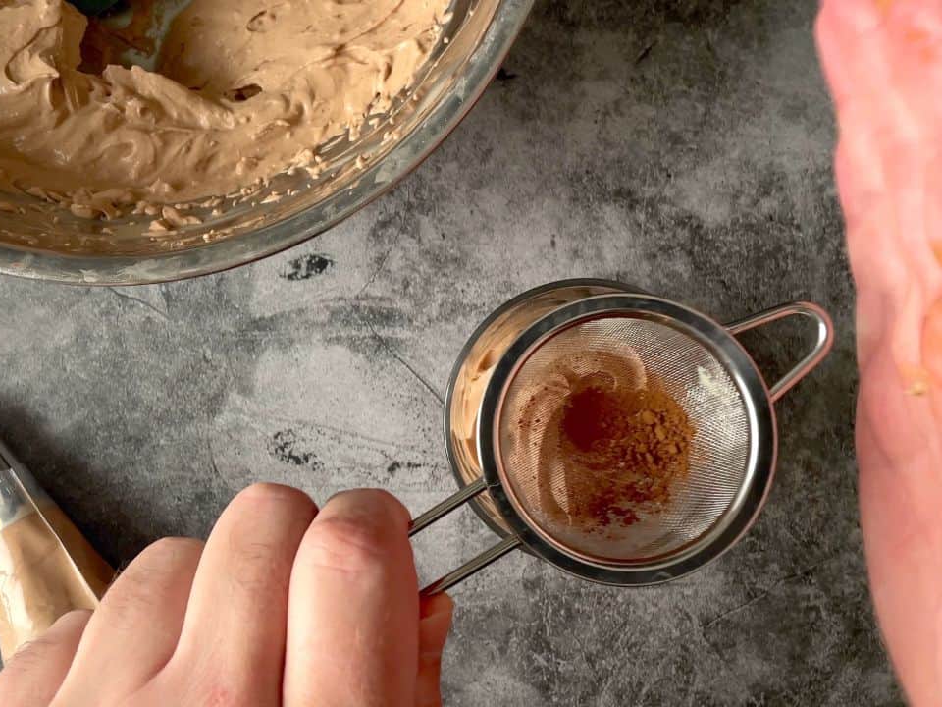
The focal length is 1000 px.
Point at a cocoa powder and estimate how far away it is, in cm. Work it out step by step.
Location: (620, 450)
Opposite edges: (601, 526), (649, 375)
Apparent size = √((649 - 601)² + (526 - 375)²) = 158 px
Actual size ≈ 4.4 cm
Depth = focal length × actual size / apparent size = 1000 × 4.4 / 158 = 27.8 cm
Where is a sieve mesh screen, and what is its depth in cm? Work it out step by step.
Location: (575, 479)
Opposite edges: (497, 423), (749, 452)
Apparent size = √((749 - 497)² + (452 - 423)²) = 254 px
Actual size ≈ 7.0 cm
Depth = focal length × actual size / apparent size = 1000 × 7.0 / 254 = 27.6 cm
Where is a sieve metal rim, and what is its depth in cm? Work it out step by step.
Location: (740, 379)
Opposite edges: (490, 379), (767, 493)
Apparent size = √((767 - 490)² + (493 - 379)²) = 300 px
Actual size ≈ 7.9 cm
Depth = focal length × actual size / apparent size = 1000 × 7.9 / 300 = 26.3 cm
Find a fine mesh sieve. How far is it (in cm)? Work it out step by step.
Location: (626, 366)
Opposite edges: (411, 532), (828, 338)
Apparent size = √((828 - 411)² + (532 - 338)²) = 460 px
Actual size ≈ 12.6 cm
Depth = focal length × actual size / apparent size = 1000 × 12.6 / 460 = 27.4 cm
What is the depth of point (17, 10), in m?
0.279
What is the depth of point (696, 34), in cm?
30.2
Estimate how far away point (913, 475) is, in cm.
29.3
